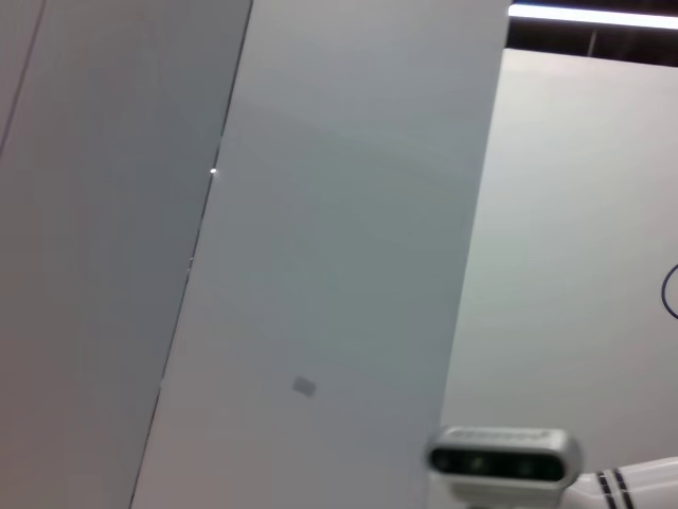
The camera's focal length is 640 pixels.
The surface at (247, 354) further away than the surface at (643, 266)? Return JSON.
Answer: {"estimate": false}
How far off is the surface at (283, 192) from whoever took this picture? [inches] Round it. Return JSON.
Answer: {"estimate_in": 37}
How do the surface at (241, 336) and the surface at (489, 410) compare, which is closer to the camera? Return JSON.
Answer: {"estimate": "surface at (241, 336)"}
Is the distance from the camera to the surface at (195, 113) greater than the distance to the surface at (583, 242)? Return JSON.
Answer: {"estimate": false}
